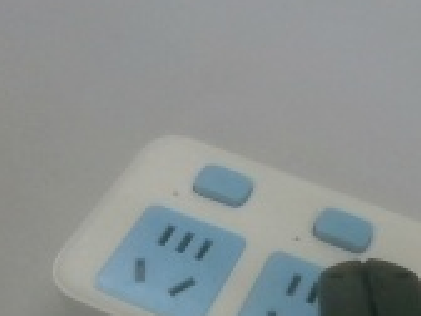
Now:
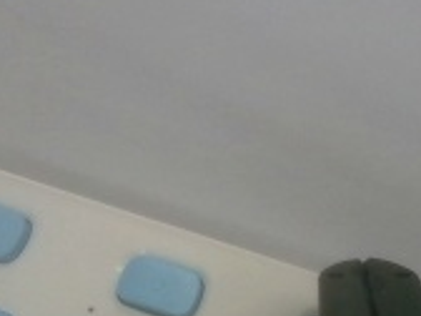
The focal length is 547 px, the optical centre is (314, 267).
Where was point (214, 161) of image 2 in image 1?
[349, 176]
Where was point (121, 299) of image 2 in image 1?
[316, 235]
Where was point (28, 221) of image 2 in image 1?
[250, 182]
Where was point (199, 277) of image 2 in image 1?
[370, 226]
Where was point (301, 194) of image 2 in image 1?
[413, 203]
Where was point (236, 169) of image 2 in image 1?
[365, 182]
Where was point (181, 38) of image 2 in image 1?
[322, 95]
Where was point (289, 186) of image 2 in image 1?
[404, 197]
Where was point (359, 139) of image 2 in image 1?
out of view
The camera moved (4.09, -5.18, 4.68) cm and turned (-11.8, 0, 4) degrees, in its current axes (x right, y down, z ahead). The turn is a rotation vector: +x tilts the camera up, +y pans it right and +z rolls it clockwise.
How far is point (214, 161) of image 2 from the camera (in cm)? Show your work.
Same point in image 1: (349, 176)
Lens distortion: small
With the camera's turn undone = (349, 176) rotated by (11.8, 0, -4) degrees = (340, 52)
Parallax in x = 340 − 214 = 126 px
Pixels from centre = 340 − 314 = 26 px
Depth = (focal length × move right − pixels from centre × move ahead) / parallax = (547 × 4.09 − 26 × 4.68) / 126 = (2237.23 − 121.68) / 126 = 2115.55 / 126 = 16.8 cm
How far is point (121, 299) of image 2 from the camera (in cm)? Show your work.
Same point in image 1: (316, 235)
Lens distortion: small
With the camera's turn undone = (316, 235) rotated by (11.8, 0, -4) degrees = (310, 119)
Parallax in x = 310 − 121 = 189 px
Pixels from centre = 310 − 314 = -4 px
Depth = (focal length × move right − pixels from centre × move ahead) / parallax = (547 × 4.09 − (-4) × 4.68) / 189 = (2237.23 − (-18.72)) / 189 = 2255.95 / 189 = 11.9 cm
